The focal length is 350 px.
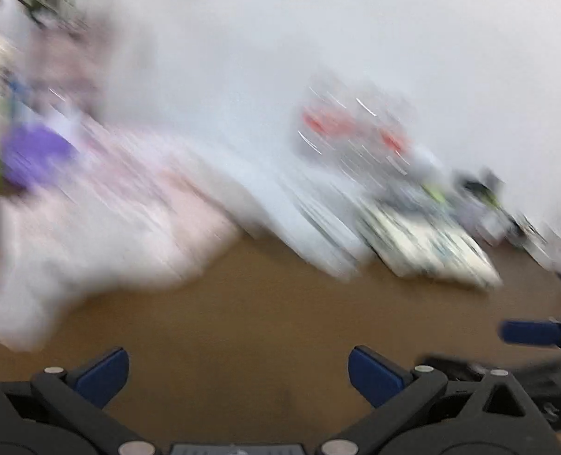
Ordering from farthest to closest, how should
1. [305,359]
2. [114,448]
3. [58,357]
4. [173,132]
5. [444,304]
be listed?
[173,132], [444,304], [305,359], [58,357], [114,448]

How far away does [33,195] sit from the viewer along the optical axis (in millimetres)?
361

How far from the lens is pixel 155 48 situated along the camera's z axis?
53.1cm

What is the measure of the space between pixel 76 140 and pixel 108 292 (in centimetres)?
23.8

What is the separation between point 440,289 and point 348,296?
0.473ft

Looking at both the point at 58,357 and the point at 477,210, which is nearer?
the point at 58,357

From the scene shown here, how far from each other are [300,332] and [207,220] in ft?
0.509

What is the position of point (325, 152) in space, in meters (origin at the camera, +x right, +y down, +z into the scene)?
(0.083, -0.136, 0.618)

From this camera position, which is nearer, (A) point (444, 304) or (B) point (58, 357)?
(B) point (58, 357)

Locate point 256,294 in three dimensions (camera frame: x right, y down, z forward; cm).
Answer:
(-2.1, 5.9, 30.4)

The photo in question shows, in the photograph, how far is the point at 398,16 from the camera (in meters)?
0.543

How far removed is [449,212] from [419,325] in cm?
42.7

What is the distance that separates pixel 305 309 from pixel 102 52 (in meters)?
0.498

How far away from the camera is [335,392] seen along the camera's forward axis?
0.726 ft

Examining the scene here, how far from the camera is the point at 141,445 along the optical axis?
2.11 inches

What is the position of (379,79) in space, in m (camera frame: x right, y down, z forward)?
(0.189, -0.279, 0.596)

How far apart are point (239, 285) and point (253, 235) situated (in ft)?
0.343

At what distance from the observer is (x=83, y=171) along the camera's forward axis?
349mm

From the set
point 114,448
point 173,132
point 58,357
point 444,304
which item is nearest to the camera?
point 114,448

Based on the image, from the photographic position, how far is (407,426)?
2.62 inches

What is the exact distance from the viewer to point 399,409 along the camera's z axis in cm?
7.1

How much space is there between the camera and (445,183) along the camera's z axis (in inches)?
27.84

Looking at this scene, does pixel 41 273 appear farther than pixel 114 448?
Yes
